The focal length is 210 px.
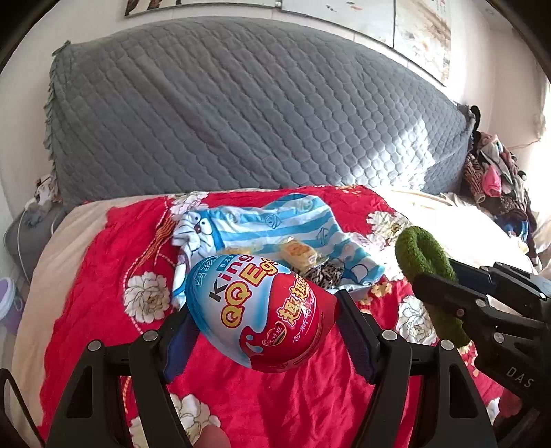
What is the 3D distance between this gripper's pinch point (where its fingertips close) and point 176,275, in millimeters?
219

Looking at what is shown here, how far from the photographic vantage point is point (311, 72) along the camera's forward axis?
20.18 inches

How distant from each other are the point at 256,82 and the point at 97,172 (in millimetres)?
555

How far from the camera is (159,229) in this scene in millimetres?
409

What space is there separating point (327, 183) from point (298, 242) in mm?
421

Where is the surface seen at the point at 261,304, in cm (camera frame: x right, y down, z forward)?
(-0.4, 2.5, 7.5)

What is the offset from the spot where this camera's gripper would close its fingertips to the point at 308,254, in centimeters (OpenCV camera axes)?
(5.8, -0.6, 21.0)

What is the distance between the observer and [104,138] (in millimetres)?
432

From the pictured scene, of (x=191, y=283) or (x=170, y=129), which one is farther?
(x=170, y=129)

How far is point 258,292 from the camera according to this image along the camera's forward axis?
0.077m

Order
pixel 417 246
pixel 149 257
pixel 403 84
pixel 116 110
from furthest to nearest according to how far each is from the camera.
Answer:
pixel 403 84 > pixel 116 110 > pixel 149 257 > pixel 417 246

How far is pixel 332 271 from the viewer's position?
34.5 centimetres

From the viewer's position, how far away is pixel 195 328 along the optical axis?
92 millimetres

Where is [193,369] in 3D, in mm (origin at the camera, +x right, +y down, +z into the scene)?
(-105, 177, 230)

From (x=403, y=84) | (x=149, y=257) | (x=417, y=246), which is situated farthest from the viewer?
(x=403, y=84)

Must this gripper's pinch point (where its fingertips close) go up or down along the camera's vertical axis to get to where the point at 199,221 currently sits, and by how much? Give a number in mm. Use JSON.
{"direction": "up", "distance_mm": 65}

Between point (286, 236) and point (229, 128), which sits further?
point (229, 128)

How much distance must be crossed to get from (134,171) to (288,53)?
0.587 meters

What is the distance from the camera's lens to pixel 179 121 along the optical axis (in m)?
0.495

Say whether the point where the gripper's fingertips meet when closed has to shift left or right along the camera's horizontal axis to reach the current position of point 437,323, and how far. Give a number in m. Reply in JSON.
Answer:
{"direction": "right", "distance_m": 0.099}

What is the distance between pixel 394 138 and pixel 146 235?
36.11 inches

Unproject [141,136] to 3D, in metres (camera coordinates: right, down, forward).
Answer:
(-0.376, -0.286, 0.477)

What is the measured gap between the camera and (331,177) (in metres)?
0.716

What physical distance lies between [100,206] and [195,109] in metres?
0.398

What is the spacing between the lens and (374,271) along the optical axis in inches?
12.24

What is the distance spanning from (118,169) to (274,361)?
67.4cm

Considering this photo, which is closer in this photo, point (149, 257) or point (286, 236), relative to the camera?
point (149, 257)
